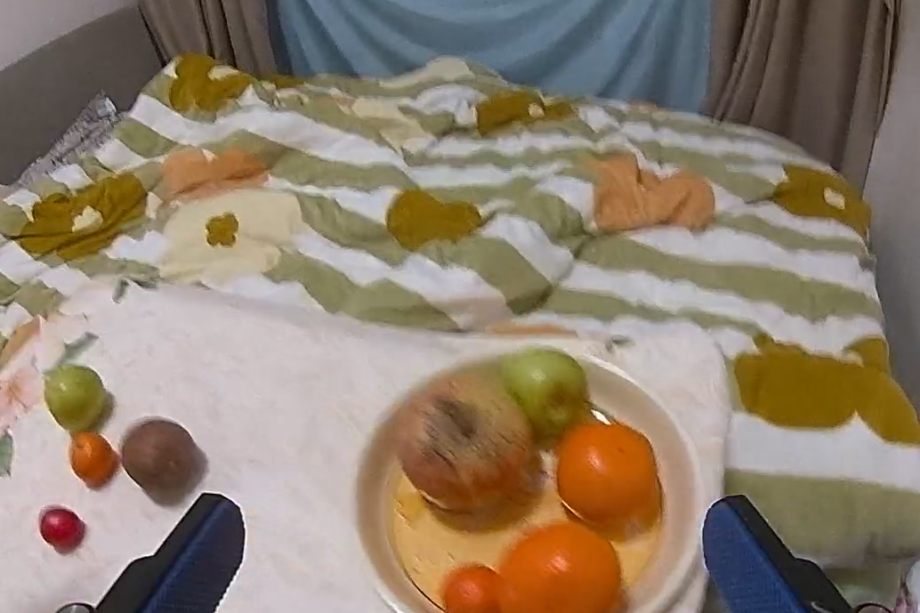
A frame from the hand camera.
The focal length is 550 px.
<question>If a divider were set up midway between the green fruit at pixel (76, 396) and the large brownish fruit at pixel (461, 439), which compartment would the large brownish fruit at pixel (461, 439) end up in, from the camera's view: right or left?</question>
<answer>Right</answer>
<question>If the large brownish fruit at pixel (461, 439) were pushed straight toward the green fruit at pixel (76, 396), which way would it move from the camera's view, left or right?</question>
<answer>Left</answer>
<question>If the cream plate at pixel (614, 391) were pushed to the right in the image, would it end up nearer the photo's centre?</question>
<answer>No</answer>
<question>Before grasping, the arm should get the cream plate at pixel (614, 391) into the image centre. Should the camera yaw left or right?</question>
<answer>Right</answer>
